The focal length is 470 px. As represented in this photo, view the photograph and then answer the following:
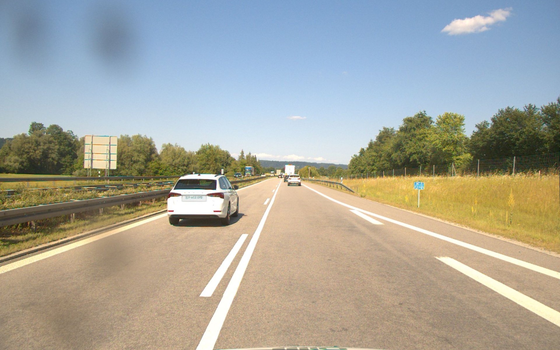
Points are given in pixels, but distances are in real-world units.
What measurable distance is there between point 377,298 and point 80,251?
621 cm

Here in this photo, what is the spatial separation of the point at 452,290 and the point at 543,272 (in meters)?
2.37

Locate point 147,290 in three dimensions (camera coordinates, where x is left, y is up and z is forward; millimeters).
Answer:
(1826, -1497, 6264)

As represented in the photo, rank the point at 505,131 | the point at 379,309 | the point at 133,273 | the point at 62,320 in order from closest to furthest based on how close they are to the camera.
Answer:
the point at 62,320, the point at 379,309, the point at 133,273, the point at 505,131

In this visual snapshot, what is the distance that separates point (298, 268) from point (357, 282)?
4.10 feet

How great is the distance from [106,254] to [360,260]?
15.6ft

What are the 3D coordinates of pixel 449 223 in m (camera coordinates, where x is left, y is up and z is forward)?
(-5.32, -1.59, 15.16)

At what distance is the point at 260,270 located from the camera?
7518 millimetres

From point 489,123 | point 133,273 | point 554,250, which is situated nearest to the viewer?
point 133,273

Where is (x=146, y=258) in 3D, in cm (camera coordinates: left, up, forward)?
(249, -148, 849)

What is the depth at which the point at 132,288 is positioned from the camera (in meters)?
6.39

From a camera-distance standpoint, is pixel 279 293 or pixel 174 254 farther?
pixel 174 254

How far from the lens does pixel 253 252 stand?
927 centimetres

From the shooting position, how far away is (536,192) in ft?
67.3

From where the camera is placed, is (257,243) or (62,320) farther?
(257,243)

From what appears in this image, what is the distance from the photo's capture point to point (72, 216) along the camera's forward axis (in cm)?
1334

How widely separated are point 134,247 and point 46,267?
215cm

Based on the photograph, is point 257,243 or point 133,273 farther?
point 257,243

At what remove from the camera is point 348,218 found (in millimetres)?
16751

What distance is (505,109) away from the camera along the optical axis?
65956 mm

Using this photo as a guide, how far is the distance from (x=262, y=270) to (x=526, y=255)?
5.45 metres

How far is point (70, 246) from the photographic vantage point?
980cm

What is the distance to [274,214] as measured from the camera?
17.9 metres
